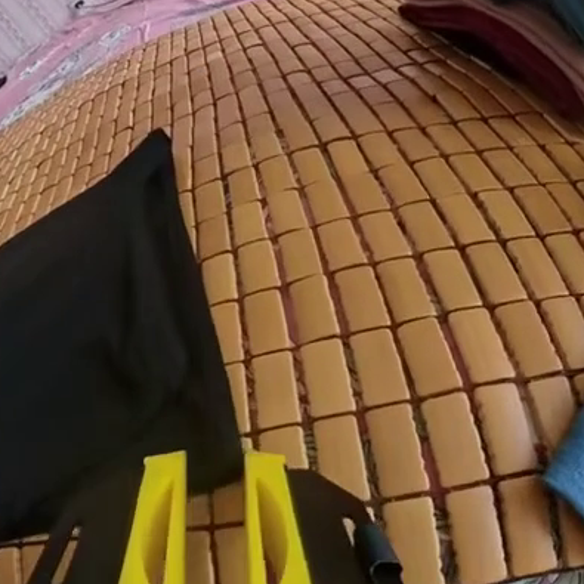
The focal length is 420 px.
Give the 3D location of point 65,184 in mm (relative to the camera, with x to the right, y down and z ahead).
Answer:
(-225, -128, 402)

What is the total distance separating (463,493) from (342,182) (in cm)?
19.2

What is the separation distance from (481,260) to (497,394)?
73mm

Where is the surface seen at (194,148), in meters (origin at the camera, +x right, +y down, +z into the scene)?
(-0.075, -0.123, 0.345)

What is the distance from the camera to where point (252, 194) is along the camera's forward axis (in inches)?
11.03

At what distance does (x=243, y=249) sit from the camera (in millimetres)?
249

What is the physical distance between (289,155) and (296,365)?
0.559 ft

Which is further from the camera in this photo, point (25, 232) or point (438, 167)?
point (25, 232)

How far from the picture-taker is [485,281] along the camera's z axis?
0.202 metres

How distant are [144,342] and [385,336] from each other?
0.126 m

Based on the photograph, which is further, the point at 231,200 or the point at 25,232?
the point at 25,232

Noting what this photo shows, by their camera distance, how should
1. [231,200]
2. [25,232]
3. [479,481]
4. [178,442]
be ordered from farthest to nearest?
[25,232], [231,200], [178,442], [479,481]

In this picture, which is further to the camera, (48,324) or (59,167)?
(59,167)

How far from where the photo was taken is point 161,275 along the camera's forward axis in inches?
9.74

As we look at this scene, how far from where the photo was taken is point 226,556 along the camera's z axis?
14.4 centimetres

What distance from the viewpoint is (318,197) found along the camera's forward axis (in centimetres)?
26.3

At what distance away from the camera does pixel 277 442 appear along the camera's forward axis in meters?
0.170

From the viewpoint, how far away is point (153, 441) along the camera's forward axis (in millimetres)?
181

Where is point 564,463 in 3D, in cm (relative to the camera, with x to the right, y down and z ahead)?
(10.2, 5.1, 12.8)

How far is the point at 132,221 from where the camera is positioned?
0.947ft

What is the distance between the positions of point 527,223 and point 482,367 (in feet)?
0.319

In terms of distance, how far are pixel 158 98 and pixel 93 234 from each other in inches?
9.55

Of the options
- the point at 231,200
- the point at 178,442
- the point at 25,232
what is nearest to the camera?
the point at 178,442
